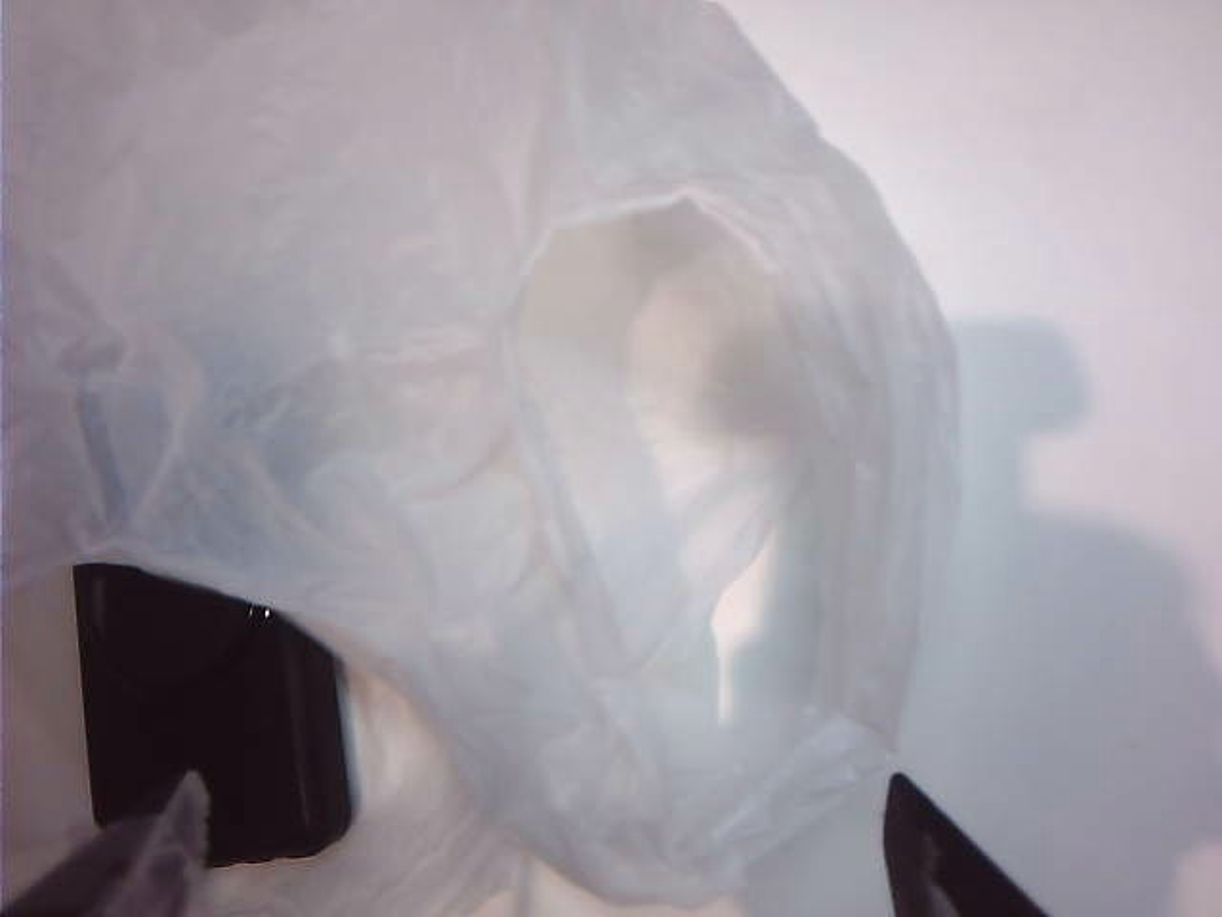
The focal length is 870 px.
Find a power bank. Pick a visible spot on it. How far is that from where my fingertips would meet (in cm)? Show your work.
Where the fingertips would meet: pixel (540, 794), depth: about 9.6 cm
Power bank: pixel (207, 717), depth: about 22.1 cm
Ahead = object depth - fingertip depth = 22.1 - 9.6 = 12.5 cm
Right of the fingertips: about -9.6 cm
Down from the fingertips: about 2.9 cm
Distance = sqrt(ahead^2 + right^2 + down^2) = sqrt(12.5^2 + (-9.6)^2 + 2.9^2) = 16.0 cm
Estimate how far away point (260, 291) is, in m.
0.251
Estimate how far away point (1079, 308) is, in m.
0.199
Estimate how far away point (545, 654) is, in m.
0.215
